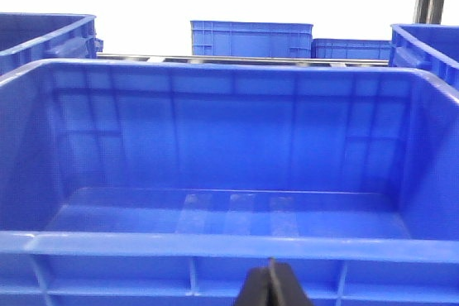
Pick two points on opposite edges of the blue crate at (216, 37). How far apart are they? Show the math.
Actual size ≈ 35.8 cm
Opposite edges: (192, 37), (310, 41)
Size in the image = √((310 − 192)² + (41 − 37)²) = 118 px
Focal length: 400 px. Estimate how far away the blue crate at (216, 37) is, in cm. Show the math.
Depth = focal length × actual size / size in the image = 400 × 35.8 / 118 = 121.4 cm
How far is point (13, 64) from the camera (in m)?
0.465
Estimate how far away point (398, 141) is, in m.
0.458
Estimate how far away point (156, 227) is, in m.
0.438
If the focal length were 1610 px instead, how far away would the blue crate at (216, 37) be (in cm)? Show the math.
Depth = focal length × actual size / size in the image = 1610 × 35.8 / 118 = 488.5 cm
